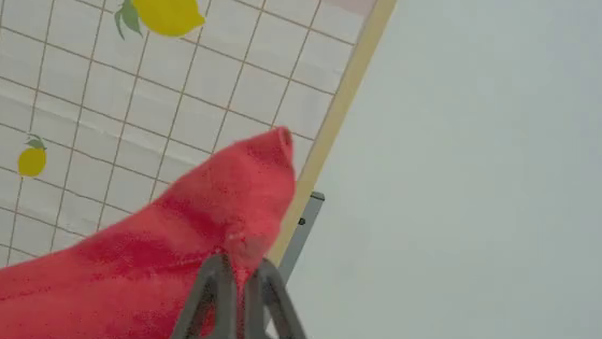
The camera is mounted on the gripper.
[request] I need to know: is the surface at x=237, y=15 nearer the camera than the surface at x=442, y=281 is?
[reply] Yes
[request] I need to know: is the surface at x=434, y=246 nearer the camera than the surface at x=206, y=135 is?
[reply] No
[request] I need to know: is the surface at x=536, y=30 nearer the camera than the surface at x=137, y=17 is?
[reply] No
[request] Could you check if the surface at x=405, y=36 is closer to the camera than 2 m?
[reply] Yes
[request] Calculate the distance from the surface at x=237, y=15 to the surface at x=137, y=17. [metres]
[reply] 0.099 m
